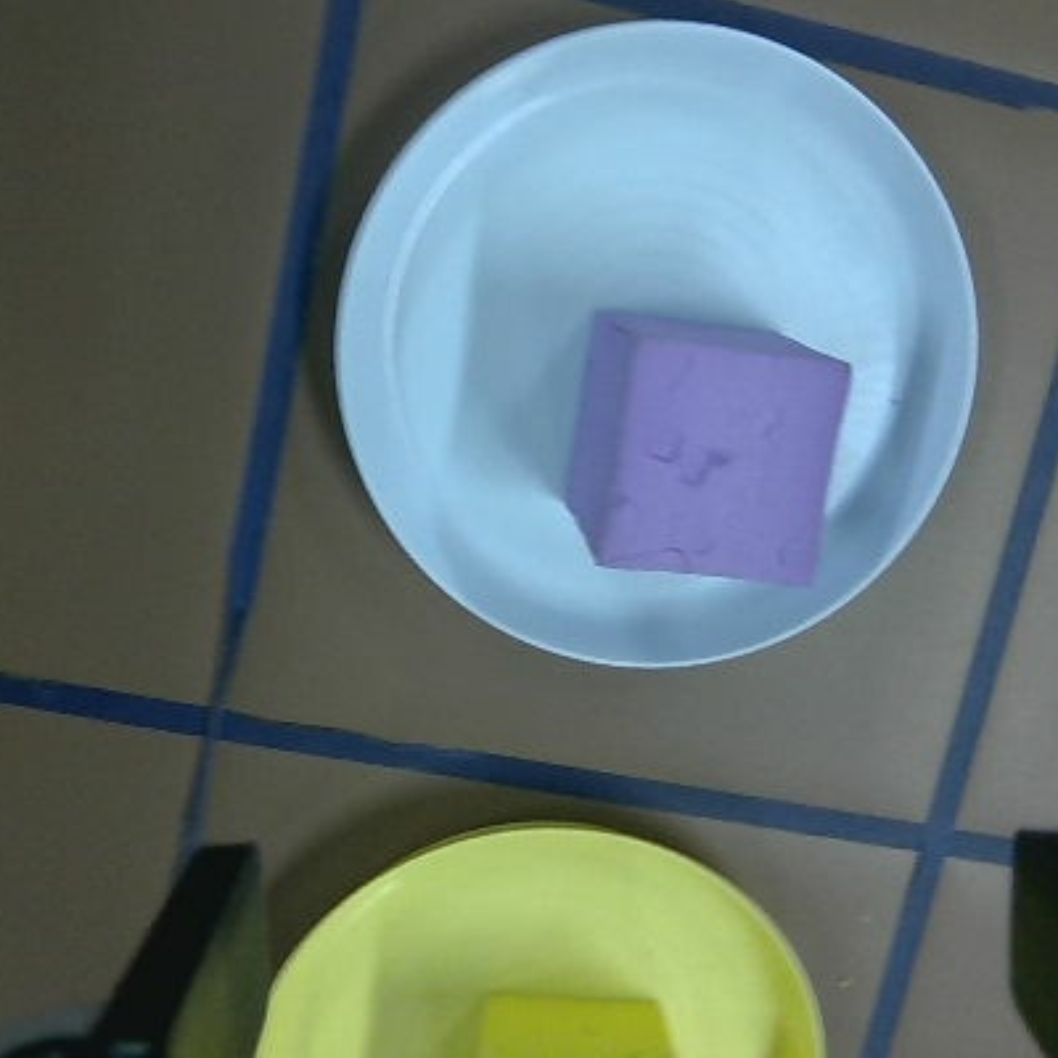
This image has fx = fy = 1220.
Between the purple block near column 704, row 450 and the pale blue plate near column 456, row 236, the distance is 3.9 inches.
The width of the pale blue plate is 7.5 inches.
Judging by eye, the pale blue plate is 13.9 inches from the camera.
